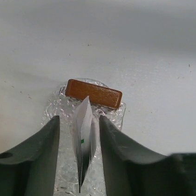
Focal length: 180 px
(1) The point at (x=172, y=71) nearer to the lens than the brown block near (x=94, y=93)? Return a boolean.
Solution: false
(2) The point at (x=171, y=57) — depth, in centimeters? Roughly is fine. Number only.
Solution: 28
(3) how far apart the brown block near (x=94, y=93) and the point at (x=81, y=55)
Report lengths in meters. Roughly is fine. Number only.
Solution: 0.11
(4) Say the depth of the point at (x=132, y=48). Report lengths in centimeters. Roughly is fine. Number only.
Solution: 28
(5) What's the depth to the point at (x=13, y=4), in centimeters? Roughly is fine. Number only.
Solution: 27
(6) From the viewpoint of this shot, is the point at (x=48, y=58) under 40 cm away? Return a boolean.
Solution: true
